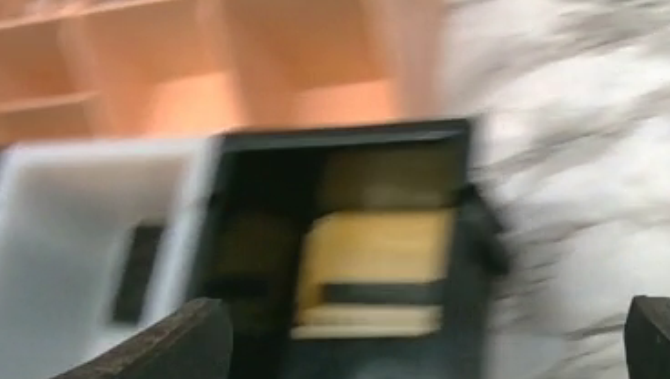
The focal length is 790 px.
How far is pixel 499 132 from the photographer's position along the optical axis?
385 millimetres

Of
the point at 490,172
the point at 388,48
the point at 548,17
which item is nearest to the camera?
the point at 388,48

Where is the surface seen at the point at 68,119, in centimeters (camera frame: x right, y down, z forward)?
(-13.8, -3.7, 44.8)

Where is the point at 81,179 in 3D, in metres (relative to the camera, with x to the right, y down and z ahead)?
(-0.120, -0.004, 0.405)

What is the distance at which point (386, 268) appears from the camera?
36.8 centimetres

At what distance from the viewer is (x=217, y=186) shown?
342 mm

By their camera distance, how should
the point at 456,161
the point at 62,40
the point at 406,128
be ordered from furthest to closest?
the point at 62,40 > the point at 406,128 > the point at 456,161

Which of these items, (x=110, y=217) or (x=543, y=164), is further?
(x=110, y=217)

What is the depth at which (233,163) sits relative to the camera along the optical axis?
0.34 meters

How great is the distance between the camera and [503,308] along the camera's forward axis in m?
0.34

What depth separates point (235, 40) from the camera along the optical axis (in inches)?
15.40

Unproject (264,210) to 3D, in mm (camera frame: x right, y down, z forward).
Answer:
(-30, 10, 363)

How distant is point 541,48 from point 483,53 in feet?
0.10

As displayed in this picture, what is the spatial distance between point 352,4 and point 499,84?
0.09 meters

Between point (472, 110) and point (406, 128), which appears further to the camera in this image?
point (472, 110)

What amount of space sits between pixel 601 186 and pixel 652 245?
3.7 centimetres

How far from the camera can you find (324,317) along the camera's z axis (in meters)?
0.37

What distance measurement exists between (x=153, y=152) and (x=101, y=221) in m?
0.07

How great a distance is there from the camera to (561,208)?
0.35m

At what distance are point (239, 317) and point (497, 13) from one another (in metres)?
0.21

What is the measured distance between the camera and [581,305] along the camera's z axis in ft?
1.08

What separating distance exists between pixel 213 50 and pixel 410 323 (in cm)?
17.6
